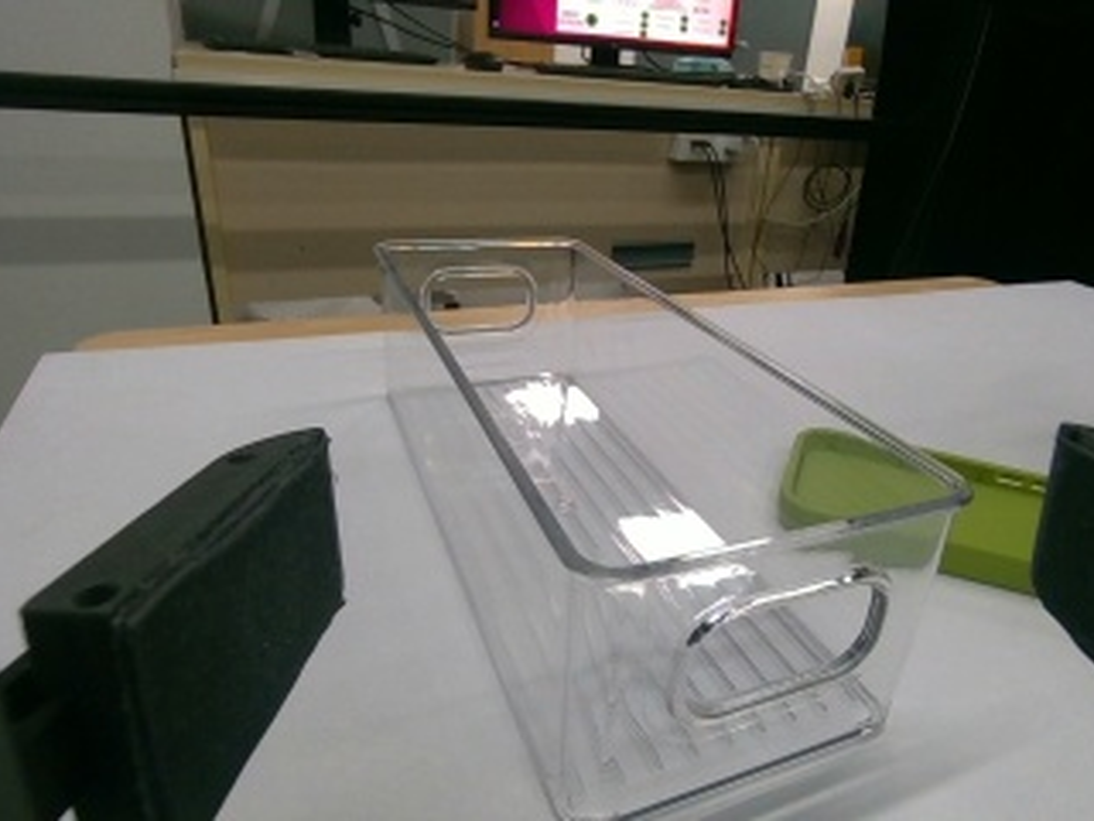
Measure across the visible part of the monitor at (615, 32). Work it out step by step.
Physical size ≈ 61.3 cm
Opposite edges: (490, 32), (733, 32)
Size in pixels = 733 - 490 = 243 px
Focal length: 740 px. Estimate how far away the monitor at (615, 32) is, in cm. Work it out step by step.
Distance from the camera = focal length * physical size / size in pixels = 740 * 61.3 / 243 = 186.7 cm
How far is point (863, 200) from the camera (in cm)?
158.5
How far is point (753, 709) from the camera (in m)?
0.17
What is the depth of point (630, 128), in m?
1.22
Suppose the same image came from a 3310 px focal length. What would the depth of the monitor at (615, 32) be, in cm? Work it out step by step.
Distance from the camera = focal length * physical size / size in pixels = 3310 * 61.3 / 243 = 835.0 cm
